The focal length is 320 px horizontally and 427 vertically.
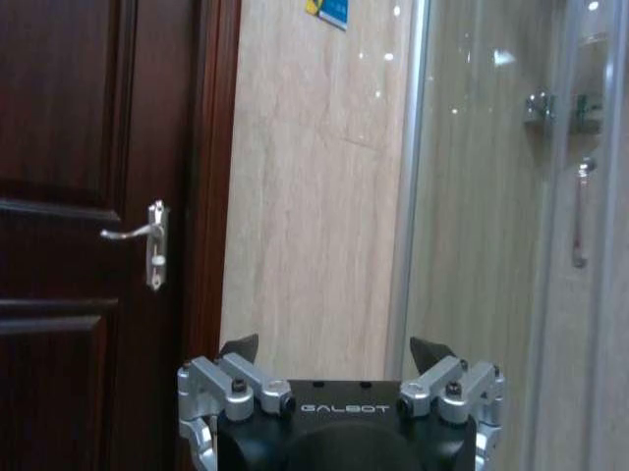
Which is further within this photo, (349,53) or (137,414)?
(349,53)

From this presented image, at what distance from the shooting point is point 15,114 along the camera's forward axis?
0.58 metres

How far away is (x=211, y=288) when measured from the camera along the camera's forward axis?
64.3 centimetres

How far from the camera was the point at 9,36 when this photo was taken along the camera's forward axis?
572 millimetres

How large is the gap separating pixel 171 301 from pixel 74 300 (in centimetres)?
17.6

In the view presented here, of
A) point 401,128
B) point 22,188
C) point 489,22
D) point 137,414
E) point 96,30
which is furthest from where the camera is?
point 401,128

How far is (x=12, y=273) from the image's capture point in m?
0.58

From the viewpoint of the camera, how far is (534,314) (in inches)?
24.91

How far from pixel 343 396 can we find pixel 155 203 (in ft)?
2.20

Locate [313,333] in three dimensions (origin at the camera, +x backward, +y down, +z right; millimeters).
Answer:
(-790, 174, -16)

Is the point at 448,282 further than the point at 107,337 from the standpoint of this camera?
Yes

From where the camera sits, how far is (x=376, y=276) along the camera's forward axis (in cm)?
88.5

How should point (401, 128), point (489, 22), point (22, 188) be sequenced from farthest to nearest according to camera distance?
1. point (401, 128)
2. point (489, 22)
3. point (22, 188)

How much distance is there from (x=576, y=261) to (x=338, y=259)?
1.594 feet

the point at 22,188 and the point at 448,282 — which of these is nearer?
the point at 22,188

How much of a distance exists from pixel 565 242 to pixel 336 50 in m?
0.59

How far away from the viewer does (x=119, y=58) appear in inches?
25.66

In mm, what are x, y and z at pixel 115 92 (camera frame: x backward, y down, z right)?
(-649, -226, -418)

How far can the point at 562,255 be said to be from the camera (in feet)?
1.97

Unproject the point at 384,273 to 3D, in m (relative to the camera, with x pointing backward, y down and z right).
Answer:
(-0.899, 0.071, 0.183)

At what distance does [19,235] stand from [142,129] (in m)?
0.26

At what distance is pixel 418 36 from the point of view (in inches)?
36.17

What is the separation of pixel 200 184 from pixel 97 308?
0.940 ft
